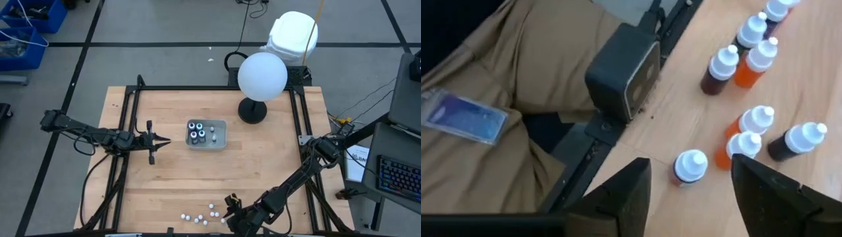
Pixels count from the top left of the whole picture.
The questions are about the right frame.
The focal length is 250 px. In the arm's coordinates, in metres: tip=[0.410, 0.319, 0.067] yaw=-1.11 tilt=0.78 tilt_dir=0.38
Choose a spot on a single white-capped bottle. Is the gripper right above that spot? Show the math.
Single white-capped bottle: pixel (690, 167)
Where the gripper would land: (682, 178)
Error right in the picture ~ 0.004 m
Error up in the picture ~ 0.005 m
Picture right, in the arm's axes = (cos(yaw), sin(yaw)) = (cos(-1.11), sin(-1.11)) = (0.445, -0.896)
Picture up, in the arm's axes = (-sin(yaw), cos(yaw)) = (0.896, 0.445)
Move = error right * picture right + error up * picture up = 0.004 * (0.445, -0.896) + 0.005 * (0.896, 0.445) = (0.006, -0.001) m
New position = tip + move = (0.410, 0.319) + (0.006, -0.001) = (0.416, 0.318) m
Distance to move = sqrt(0.006**2 + (-0.001)**2) = 0.006 m
Lined up (within 0.02 m)? 0.006 < 0.02, so yes
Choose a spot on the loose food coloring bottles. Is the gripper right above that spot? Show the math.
Loose food coloring bottles: pixel (757, 119)
Where the gripper would land: (682, 178)
Error right in the picture ~ 0.045 m
Error up in the picture ~ 0.034 m
Picture right, in the arm's axes = (cos(yaw), sin(yaw)) = (cos(-1.11), sin(-1.11)) = (0.445, -0.896)
Picture up, in the arm's axes = (-sin(yaw), cos(yaw)) = (0.896, 0.445)
Move = error right * picture right + error up * picture up = 0.045 * (0.445, -0.896) + 0.034 * (0.896, 0.445) = (0.050, -0.025) m
New position = tip + move = (0.410, 0.319) + (0.050, -0.025) = (0.460, 0.294) m
Distance to move = sqrt(0.050**2 + (-0.025)**2) = 0.056 m
Lined up (within 0.02 m)? 0.056 >= 0.02, so no
